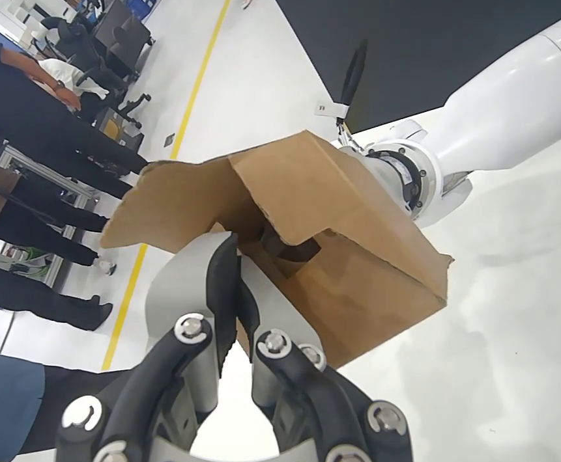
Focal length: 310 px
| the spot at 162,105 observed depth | 3.06 meters |
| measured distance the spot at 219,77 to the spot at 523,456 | 2.82 meters |
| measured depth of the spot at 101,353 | 1.86 meters |
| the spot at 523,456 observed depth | 0.34 meters |
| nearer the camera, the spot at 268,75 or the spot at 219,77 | the spot at 268,75 |
